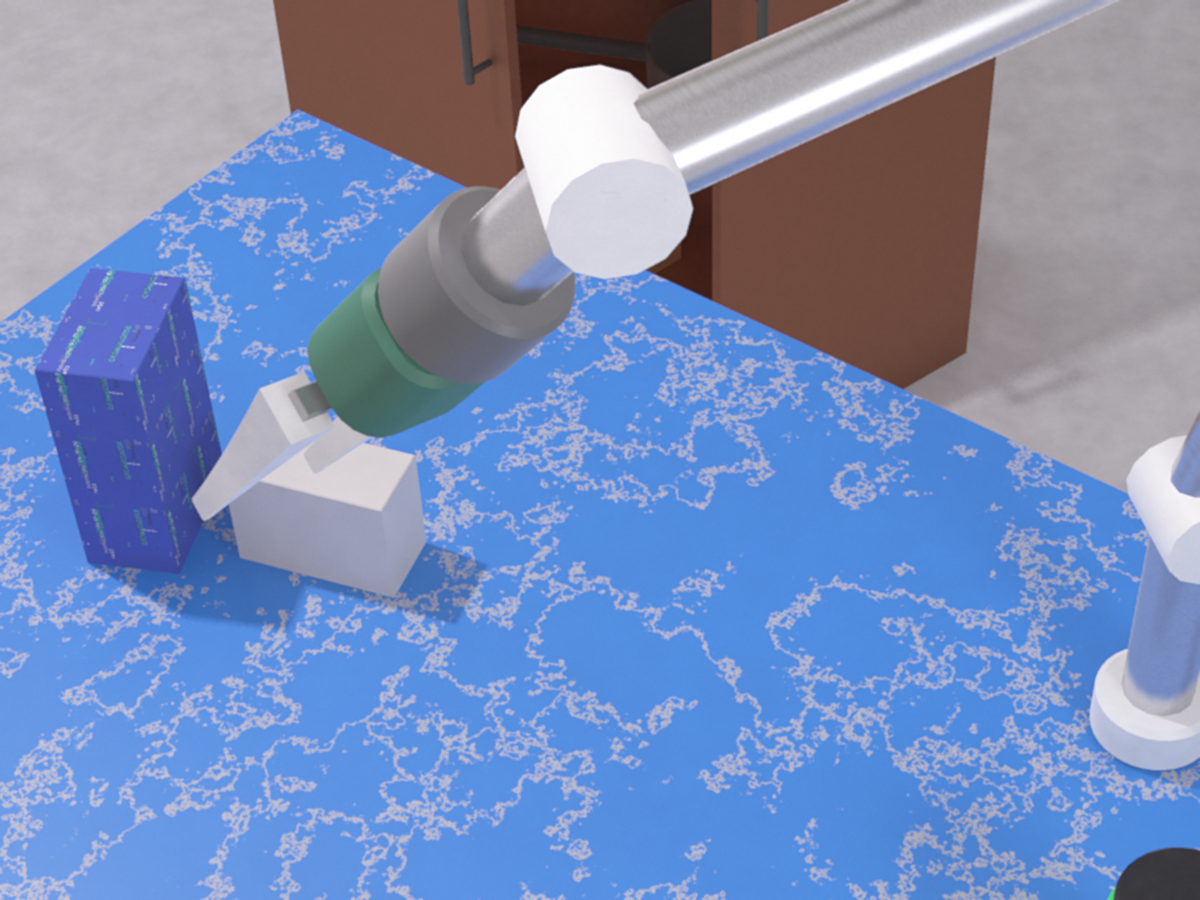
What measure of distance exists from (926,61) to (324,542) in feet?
2.24

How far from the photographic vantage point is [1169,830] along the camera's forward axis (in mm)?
1317

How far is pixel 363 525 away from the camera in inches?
56.13

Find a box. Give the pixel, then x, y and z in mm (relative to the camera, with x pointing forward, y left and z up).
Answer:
(337, 519), at (1431, 162, -43)

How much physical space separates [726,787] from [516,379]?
0.38 m

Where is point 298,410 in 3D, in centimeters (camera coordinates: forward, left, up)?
(96.3, 12.5, 1.6)

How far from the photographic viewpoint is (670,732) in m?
1.38

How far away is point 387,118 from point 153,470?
4.125 ft

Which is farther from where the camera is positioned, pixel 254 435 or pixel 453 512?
pixel 453 512

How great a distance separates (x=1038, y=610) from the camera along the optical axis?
4.721 feet

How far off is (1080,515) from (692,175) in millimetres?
714

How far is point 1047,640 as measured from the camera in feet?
4.66

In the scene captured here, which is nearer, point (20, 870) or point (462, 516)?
point (20, 870)

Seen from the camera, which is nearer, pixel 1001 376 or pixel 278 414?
pixel 278 414

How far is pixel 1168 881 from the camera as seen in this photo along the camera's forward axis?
112.2 centimetres

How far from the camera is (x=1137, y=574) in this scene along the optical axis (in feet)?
4.78

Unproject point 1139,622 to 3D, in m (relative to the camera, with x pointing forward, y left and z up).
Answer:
(1.298, -0.302, -0.097)

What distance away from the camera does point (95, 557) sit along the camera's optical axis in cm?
149.1
